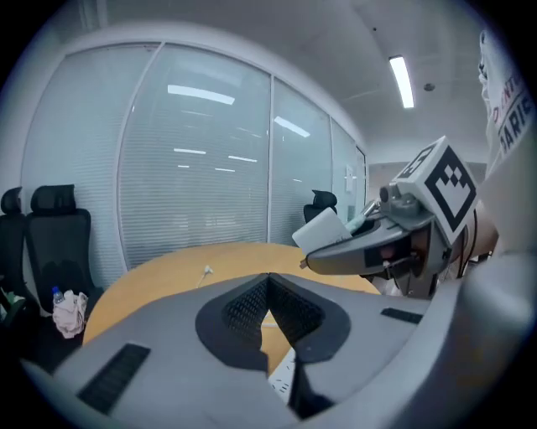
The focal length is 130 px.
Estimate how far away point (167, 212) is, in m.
0.66
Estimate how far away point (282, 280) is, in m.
0.09
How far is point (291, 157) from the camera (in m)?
1.16
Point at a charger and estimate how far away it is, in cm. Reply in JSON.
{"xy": [326, 229], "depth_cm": 12.7}
